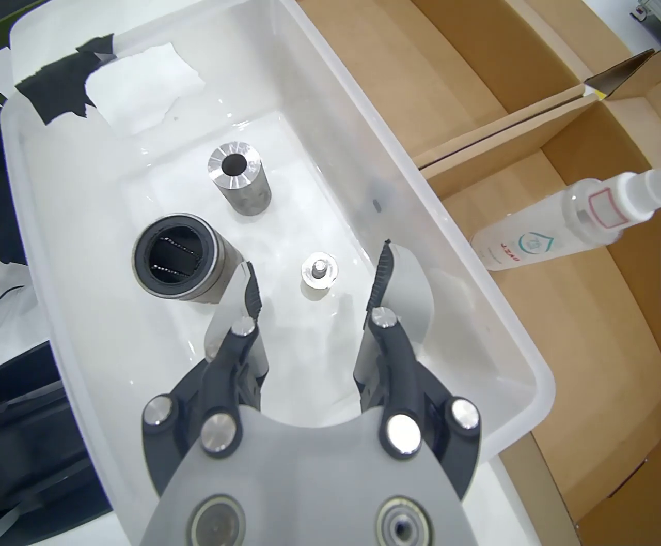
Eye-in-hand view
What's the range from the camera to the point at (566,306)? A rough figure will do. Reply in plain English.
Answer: Seen from the camera, the point at (566,306) lies at a depth of 20 centimetres.
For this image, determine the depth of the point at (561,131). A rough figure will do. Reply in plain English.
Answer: The distance from the camera to the point at (561,131) is 21 centimetres.
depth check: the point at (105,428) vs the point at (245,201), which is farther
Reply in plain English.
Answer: For the point at (105,428) versus the point at (245,201), the deeper object is the point at (245,201).
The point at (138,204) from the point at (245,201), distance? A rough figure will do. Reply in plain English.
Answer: The segment joining the point at (138,204) and the point at (245,201) has a length of 11 centimetres.
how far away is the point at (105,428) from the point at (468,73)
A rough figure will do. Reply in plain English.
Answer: Going straight from the point at (468,73) to the point at (105,428) covers 41 centimetres.
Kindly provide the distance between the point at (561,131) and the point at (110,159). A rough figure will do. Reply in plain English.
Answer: As the crow flies, the point at (561,131) to the point at (110,159) is 41 centimetres.
